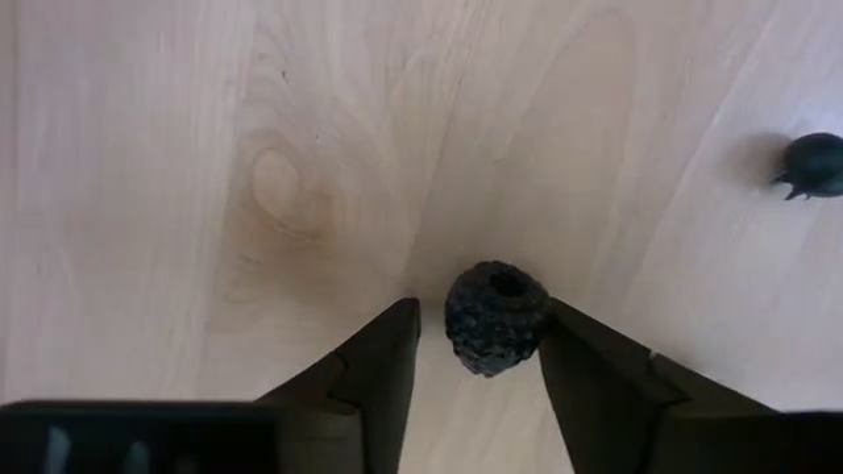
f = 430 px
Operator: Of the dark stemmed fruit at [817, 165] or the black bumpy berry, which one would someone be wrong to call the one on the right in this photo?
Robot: The black bumpy berry.
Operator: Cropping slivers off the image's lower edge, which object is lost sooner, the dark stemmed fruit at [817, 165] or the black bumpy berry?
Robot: The black bumpy berry.
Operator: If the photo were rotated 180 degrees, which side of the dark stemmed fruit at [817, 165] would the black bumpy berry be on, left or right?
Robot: Right.
